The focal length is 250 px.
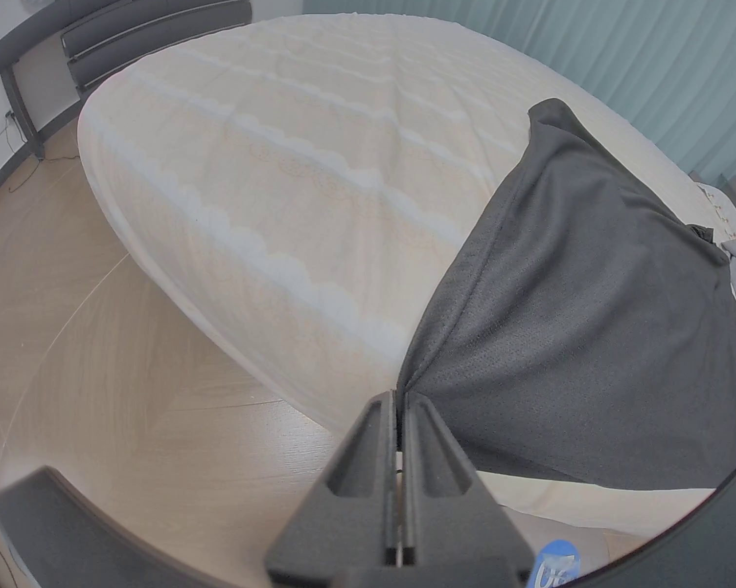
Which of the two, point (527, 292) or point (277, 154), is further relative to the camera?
point (277, 154)

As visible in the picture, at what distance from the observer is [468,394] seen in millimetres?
105

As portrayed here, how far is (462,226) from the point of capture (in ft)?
0.475

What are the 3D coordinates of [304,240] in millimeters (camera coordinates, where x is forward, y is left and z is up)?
(128, 33, 27)

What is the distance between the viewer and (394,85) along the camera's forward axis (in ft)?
0.697

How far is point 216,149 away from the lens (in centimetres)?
14.6

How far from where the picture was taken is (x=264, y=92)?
7.18 inches

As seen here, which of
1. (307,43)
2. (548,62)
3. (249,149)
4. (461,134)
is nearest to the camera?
(249,149)

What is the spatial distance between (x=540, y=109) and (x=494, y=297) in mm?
317

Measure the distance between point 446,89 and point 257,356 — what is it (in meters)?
0.335

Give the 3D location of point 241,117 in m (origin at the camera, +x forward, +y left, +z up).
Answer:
(0.163, 0.105, 0.136)

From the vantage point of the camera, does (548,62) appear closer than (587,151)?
No

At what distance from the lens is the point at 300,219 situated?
0.433ft

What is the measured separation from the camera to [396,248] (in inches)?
5.19

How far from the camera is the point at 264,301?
123 mm

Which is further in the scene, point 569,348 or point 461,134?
point 461,134

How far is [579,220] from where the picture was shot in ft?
0.522

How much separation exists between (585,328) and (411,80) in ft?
1.012

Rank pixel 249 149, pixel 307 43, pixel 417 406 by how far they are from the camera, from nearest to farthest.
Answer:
pixel 417 406, pixel 249 149, pixel 307 43

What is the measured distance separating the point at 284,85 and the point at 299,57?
9.6cm

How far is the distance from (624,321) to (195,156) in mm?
325

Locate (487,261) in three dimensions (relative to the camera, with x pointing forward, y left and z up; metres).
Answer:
(0.131, -0.066, 0.018)

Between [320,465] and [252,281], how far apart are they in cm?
44.1
